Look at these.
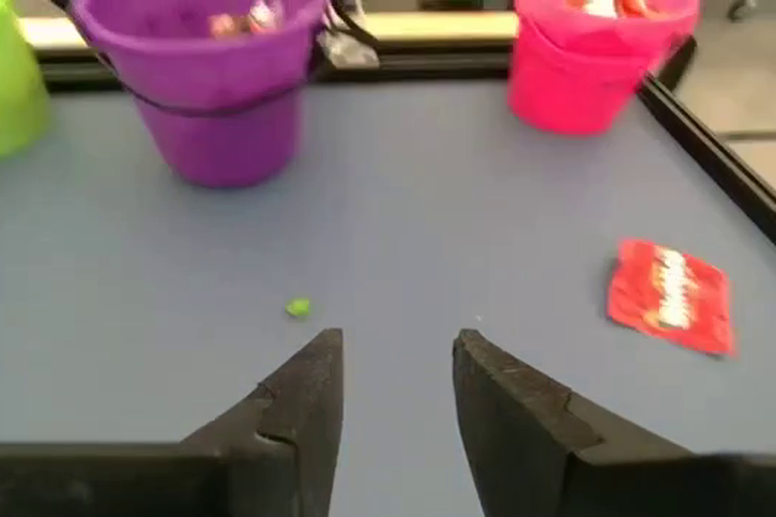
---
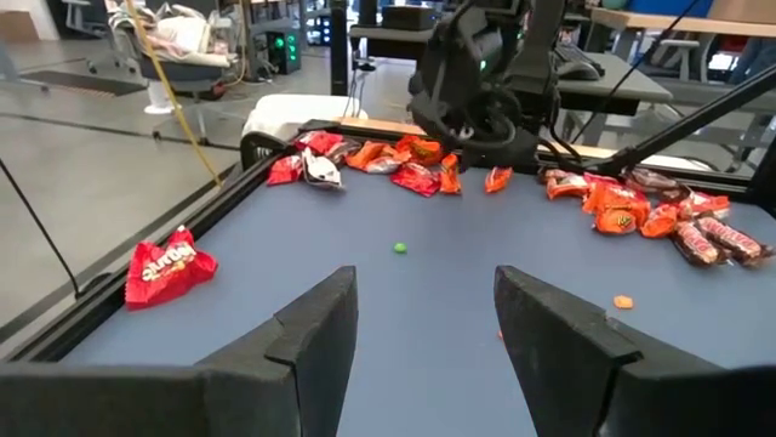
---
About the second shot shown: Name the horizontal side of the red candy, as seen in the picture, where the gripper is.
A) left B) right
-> B
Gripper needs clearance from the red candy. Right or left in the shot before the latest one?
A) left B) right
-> A
